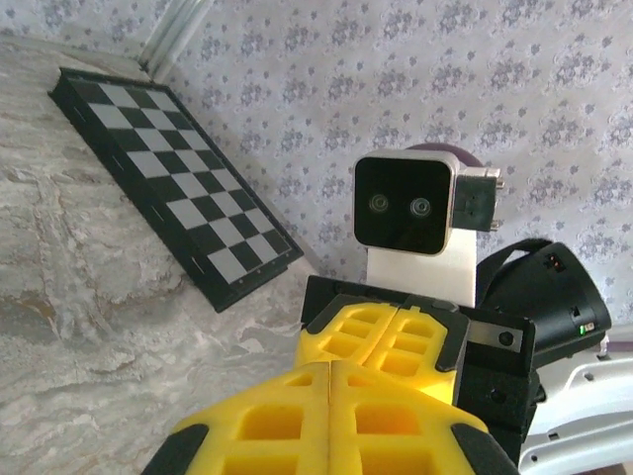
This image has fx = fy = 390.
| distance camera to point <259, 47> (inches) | 27.2 |
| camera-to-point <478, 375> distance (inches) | 6.2 |
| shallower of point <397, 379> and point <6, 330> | point <397, 379> |
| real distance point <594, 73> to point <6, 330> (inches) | 29.1 |
